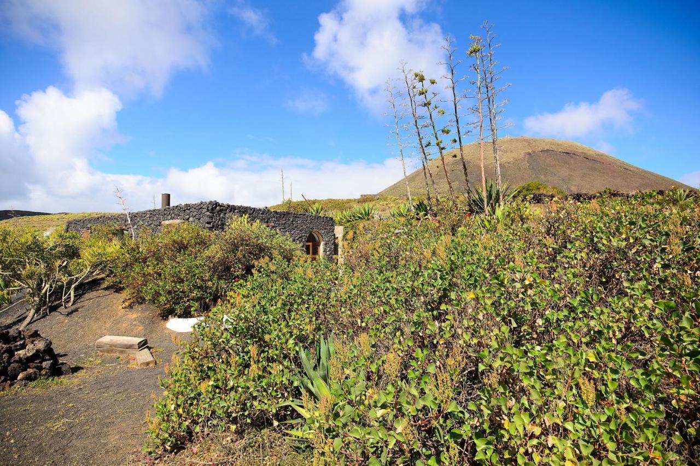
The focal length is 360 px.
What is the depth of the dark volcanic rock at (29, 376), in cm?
535.9
